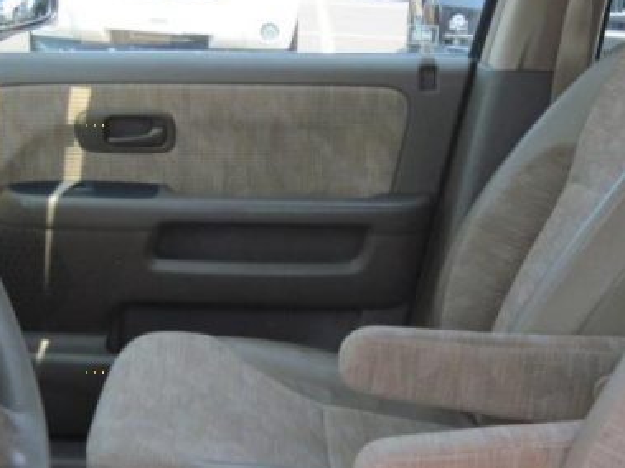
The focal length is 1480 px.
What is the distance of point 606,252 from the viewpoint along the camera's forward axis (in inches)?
85.3

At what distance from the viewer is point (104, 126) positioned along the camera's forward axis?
116 inches

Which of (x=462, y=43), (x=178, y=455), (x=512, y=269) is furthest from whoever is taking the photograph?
(x=462, y=43)

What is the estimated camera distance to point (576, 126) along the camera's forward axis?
251 cm

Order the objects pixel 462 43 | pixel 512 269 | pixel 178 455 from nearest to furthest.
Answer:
pixel 178 455 → pixel 512 269 → pixel 462 43

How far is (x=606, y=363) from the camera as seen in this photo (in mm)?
2126

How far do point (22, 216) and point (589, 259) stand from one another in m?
1.21

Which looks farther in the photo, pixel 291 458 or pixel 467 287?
pixel 467 287

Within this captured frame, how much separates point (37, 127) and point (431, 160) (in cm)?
77

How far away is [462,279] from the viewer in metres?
2.59

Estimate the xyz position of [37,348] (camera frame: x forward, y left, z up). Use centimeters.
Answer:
(288, 53, -22)

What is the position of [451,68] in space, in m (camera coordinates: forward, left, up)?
(3.01, -0.28, 0.34)

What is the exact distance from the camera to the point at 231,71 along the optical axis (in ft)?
9.68

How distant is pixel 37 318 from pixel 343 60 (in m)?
0.79

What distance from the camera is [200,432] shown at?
7.02 ft

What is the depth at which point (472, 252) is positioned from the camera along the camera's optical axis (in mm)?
2579

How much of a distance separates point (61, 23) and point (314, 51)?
0.50 meters

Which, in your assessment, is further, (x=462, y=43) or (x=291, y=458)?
(x=462, y=43)

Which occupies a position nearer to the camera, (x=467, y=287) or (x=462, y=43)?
(x=467, y=287)

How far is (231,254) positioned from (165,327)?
0.63 feet

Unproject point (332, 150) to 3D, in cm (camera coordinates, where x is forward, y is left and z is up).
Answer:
(298, -4, 17)

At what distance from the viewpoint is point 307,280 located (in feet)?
9.61

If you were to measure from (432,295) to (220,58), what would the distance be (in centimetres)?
63
